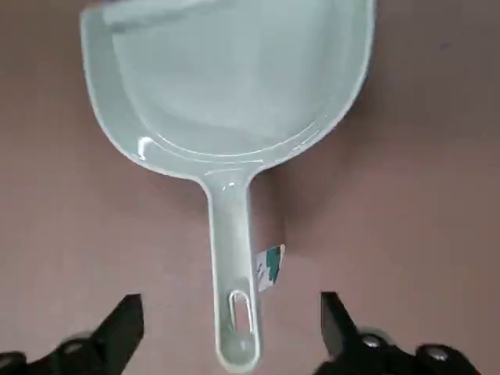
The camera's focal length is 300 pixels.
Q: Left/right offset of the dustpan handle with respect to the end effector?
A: Left 0.4 cm.
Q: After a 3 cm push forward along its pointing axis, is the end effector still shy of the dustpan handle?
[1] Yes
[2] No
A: 1
